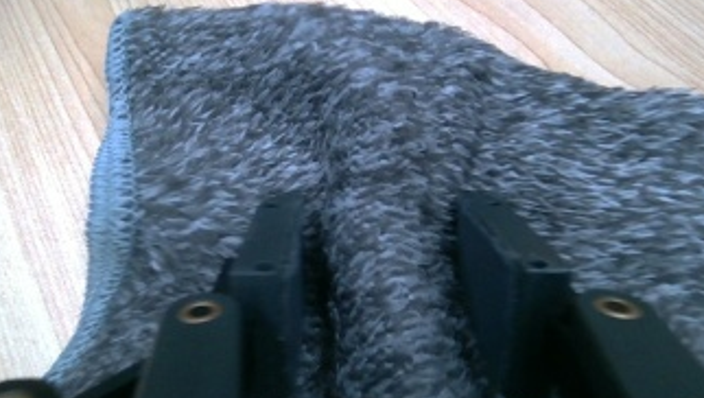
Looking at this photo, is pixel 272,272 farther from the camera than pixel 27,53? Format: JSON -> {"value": false}
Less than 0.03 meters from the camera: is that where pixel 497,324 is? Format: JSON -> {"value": false}
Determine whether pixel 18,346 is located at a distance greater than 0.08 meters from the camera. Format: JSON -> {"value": true}
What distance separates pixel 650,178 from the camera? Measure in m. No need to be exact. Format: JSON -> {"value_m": 0.10}
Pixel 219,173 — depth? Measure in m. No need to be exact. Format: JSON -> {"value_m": 0.10}
